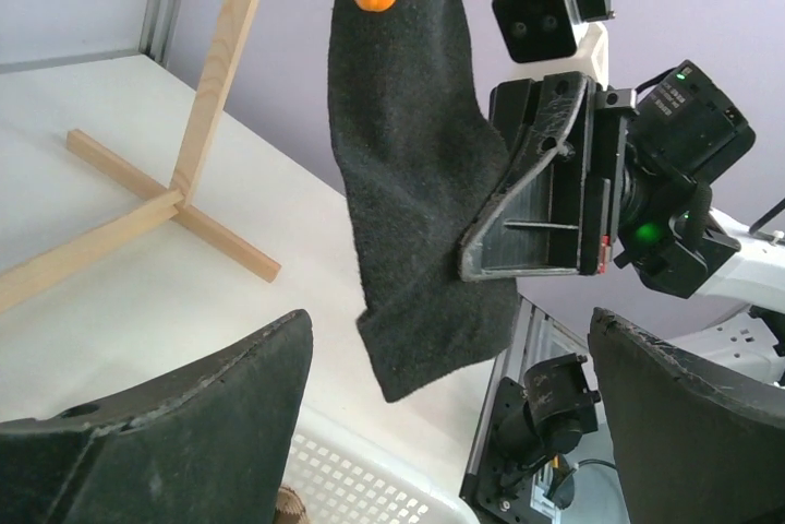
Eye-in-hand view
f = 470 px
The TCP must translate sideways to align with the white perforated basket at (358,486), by seventy-five millimetres to the left.
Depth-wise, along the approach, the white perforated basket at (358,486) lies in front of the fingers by eighteen millimetres.
